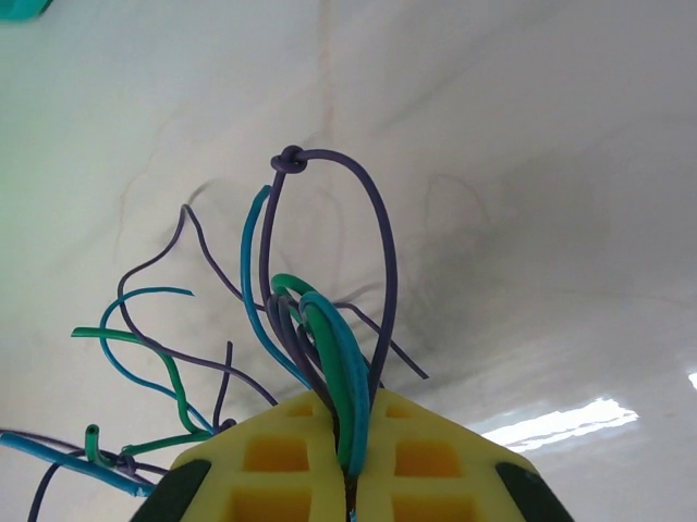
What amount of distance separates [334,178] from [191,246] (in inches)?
2.82

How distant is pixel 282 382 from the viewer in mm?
169

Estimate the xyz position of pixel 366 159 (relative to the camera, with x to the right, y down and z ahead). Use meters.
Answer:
(0.007, -0.034, 0.141)

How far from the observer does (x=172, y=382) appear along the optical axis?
0.18 m

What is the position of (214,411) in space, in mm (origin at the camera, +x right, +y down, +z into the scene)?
(-58, 66, 187)

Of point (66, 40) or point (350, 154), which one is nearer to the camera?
point (350, 154)

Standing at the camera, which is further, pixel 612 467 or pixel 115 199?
pixel 115 199

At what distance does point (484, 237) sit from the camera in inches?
5.10

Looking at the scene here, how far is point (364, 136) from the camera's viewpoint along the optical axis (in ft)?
0.46

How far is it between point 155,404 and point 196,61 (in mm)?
153

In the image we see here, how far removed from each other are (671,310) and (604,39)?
0.241 feet

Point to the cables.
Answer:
(327,327)

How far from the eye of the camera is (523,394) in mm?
132

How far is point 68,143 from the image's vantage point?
199 mm

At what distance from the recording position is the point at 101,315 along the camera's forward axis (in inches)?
8.20

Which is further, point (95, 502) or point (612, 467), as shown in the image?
point (95, 502)

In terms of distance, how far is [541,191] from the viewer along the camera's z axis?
121 millimetres

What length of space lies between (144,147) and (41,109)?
0.07 meters
